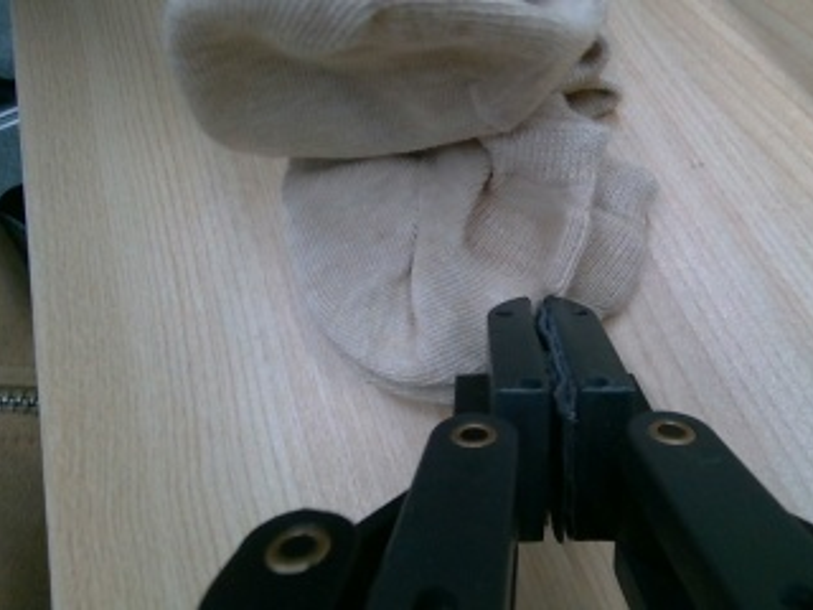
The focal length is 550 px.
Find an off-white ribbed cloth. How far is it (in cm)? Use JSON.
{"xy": [466, 207], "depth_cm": 11.1}
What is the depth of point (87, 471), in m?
0.114
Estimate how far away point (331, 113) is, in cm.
10.1
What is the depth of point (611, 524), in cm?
7.3
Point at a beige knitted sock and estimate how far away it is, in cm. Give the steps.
Position in the image: (323, 80)
Opposite edges: (179, 78), (562, 78)
Span in the image = 562 - 179 = 383 px
Physical span ≈ 6.6 cm
Distance = focal length × physical span / span in the image = 550 × 6.6 / 383 = 9.5 cm
